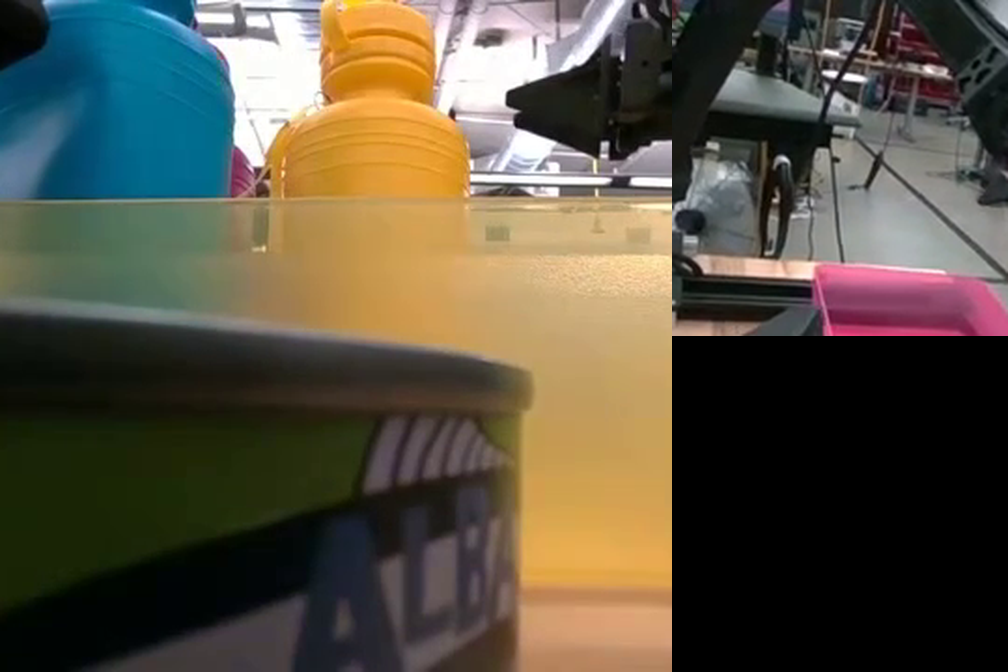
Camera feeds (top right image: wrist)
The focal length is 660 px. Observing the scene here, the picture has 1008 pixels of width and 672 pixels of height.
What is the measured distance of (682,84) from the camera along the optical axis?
580 millimetres

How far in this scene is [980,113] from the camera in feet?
1.369

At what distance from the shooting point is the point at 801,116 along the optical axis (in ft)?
3.907

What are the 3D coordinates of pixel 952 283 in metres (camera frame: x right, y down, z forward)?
(0.119, 0.123, 0.686)

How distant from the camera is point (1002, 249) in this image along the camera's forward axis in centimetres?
375.2

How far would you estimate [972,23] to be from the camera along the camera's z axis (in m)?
0.433

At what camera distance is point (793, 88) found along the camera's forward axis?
141.9cm

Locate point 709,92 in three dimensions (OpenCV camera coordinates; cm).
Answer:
(-10.6, -6.2, 58.9)

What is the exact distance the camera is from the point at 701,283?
0.714 m

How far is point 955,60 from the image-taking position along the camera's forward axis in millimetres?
435

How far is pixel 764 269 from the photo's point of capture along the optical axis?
0.803 metres
